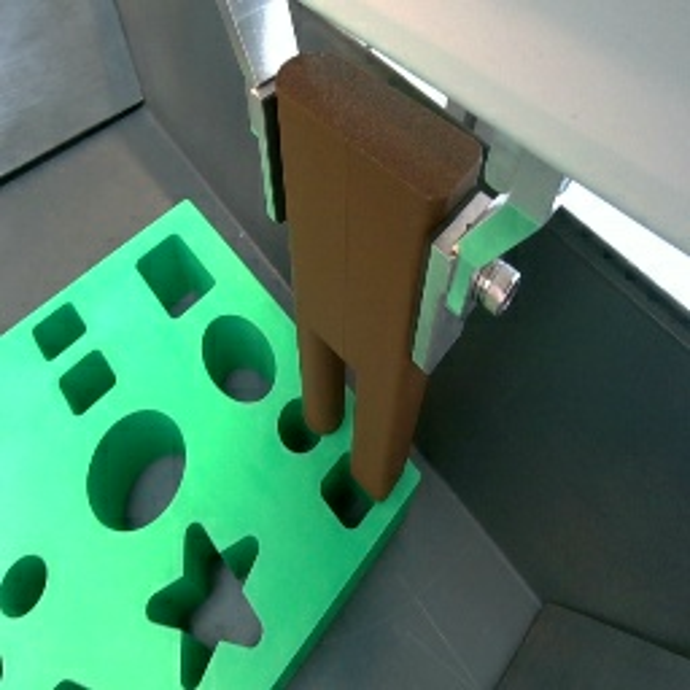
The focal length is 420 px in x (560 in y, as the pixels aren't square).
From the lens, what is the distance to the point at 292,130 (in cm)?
12.7

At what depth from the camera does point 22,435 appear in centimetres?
23.4

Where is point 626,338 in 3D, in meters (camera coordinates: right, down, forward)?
(0.120, -0.002, 0.173)

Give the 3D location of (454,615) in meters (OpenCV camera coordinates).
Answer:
(0.069, 0.120, 0.246)

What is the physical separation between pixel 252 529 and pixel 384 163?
16.0 centimetres

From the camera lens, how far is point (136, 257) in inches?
11.46

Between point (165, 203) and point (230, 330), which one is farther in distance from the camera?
point (165, 203)

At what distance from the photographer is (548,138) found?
7.0 cm

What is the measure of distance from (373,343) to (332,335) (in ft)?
0.075

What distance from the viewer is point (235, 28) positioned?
125 mm

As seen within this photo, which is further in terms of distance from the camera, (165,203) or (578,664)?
(165,203)

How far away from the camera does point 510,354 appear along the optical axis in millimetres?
217

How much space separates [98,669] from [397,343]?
0.574 feet

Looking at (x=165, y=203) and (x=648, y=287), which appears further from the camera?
(x=165, y=203)

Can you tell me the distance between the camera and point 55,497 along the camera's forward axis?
0.219m

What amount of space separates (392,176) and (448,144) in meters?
0.017

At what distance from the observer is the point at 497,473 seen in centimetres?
24.5

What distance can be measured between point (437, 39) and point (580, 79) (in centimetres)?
2.6

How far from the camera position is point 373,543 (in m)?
0.214

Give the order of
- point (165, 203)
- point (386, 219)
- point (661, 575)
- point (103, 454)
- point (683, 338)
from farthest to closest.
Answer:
point (165, 203) → point (103, 454) → point (661, 575) → point (683, 338) → point (386, 219)

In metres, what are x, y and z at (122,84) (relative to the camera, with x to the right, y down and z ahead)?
(-0.222, -0.202, 0.431)

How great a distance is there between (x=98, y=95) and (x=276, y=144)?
0.381 meters

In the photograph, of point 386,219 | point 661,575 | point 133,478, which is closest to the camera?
point 386,219
